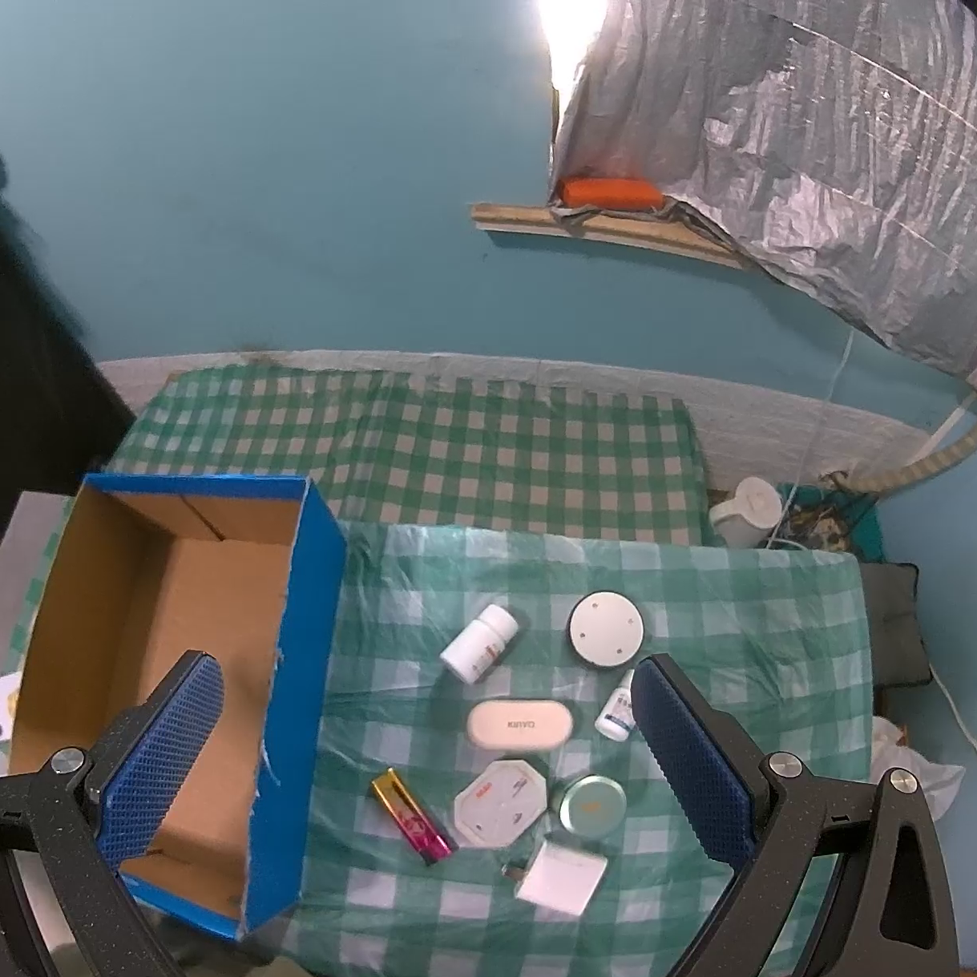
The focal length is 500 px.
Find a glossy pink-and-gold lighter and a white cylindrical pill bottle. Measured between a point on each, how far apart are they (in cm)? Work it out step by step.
Glossy pink-and-gold lighter: pixel (412, 816), depth ≈ 30.8 cm
White cylindrical pill bottle: pixel (480, 643), depth ≈ 34.6 cm
Difference across the image ≈ 13.2 cm
Depth difference = 34.6 - 30.8 = 3.8 cm
Distance = √(difference across the image² + depth difference²) = √(13.2² + 3.8²) = 13.7 cm
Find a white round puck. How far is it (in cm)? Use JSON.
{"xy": [606, 627], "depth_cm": 34.2}
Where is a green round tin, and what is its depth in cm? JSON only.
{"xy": [592, 806], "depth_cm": 25.7}
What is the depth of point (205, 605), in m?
0.412
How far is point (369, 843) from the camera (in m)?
0.309
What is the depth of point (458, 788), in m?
0.325
